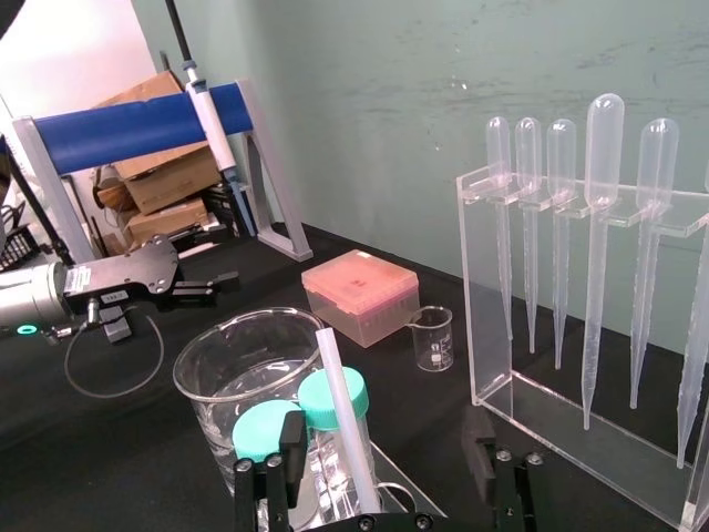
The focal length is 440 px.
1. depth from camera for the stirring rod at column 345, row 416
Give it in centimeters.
16.6cm
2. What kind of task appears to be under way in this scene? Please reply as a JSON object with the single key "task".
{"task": "robotic handling of laboratory equipment"}
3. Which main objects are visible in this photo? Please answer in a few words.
Beakers, teal-lidded containers, a lidded plastic box, plastic droppers in a clear rack, a blue-barred stand, cardboard boxes, robot arm parts
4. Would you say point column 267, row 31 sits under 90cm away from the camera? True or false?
False
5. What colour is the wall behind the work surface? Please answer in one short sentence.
The wall is a pale green colour.
